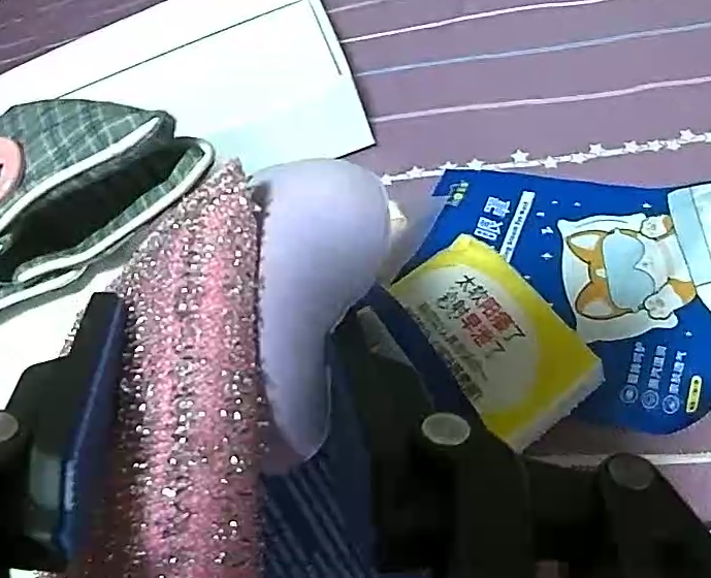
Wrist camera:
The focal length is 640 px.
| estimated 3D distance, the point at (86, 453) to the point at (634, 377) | 16.2cm |
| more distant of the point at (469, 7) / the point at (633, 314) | The point at (469, 7) |
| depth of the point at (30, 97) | 42.1cm |
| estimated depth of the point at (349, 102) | 27.7cm |
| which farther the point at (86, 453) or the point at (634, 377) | The point at (634, 377) |
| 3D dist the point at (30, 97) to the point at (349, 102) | 28.9cm |
